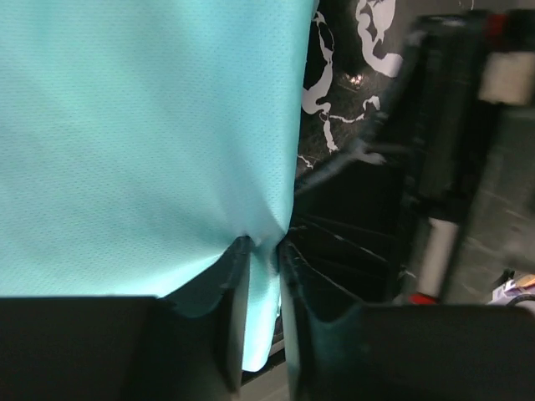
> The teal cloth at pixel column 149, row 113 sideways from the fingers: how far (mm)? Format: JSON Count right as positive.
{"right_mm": -44}
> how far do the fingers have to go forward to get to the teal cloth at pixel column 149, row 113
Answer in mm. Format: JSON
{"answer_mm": 25}
